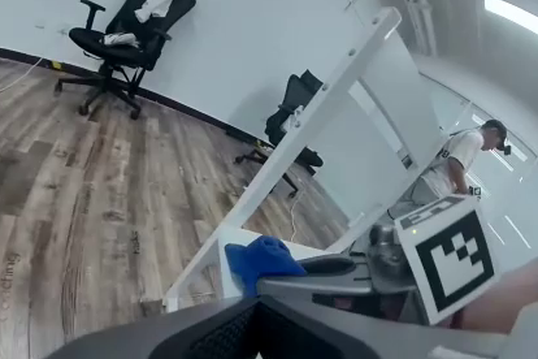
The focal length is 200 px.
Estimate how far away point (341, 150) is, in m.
0.305
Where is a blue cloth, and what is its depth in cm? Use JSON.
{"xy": [267, 256], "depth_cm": 18.1}
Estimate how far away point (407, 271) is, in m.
0.118
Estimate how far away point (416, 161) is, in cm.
38.2
